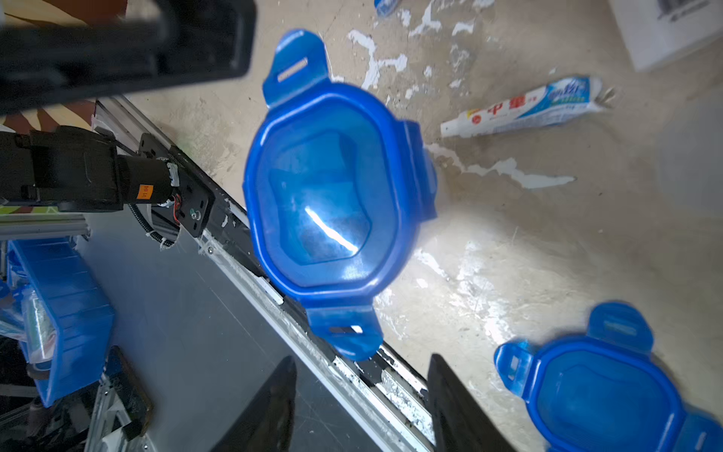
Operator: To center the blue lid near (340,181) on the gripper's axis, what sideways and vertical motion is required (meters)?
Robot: Aligning the claw with the blue lid near (340,181) in the gripper's own frame takes 0.008 m to the left and 0.059 m up.
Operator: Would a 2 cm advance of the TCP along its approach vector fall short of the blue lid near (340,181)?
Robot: Yes.
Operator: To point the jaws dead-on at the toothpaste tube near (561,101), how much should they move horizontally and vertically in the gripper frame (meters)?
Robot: Move the gripper 0.134 m to the right and 0.081 m up.
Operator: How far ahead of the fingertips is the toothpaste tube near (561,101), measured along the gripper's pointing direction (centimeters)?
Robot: 12.6 cm from the fingertips.
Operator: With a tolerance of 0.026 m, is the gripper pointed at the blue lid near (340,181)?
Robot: No.
